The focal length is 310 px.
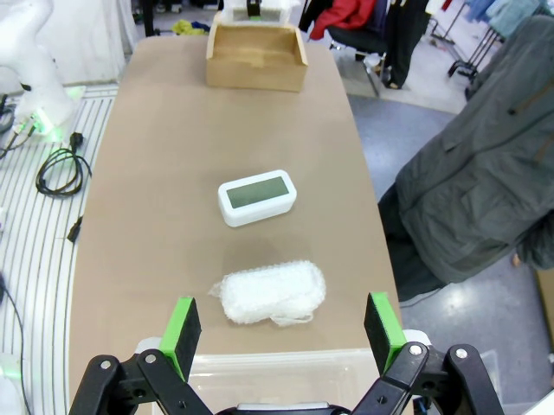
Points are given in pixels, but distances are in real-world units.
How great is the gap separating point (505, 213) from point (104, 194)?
2.563 feet

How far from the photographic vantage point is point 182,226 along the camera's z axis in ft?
1.82

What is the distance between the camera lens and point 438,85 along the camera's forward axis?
254.3 cm

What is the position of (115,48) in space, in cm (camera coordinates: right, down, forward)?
(-105.9, -107.5, 166.7)

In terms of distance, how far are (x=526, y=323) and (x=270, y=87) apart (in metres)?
2.09

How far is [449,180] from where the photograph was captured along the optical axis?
61.0cm

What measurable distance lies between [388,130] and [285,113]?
5.222 ft

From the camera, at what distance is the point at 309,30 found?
2226mm

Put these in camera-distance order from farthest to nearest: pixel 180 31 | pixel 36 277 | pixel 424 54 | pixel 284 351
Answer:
pixel 424 54 → pixel 180 31 → pixel 36 277 → pixel 284 351

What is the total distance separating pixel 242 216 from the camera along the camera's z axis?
0.54 meters

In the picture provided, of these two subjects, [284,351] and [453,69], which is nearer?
[284,351]

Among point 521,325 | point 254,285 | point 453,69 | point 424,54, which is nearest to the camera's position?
point 254,285

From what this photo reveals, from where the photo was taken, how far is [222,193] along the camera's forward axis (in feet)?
1.79

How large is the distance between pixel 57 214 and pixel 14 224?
0.14 metres

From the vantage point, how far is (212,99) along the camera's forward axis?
711mm

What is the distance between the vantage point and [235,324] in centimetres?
49.1

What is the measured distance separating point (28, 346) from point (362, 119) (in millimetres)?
2167

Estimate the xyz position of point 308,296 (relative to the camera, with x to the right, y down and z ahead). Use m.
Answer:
(0.045, 0.123, 0.450)

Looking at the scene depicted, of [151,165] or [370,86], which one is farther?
[370,86]

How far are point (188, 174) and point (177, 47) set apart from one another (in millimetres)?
455

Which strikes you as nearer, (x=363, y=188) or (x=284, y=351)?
(x=284, y=351)

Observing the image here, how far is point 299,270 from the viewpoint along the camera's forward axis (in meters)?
0.47

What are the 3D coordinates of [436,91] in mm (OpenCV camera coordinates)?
(1457, -1121, 2483)
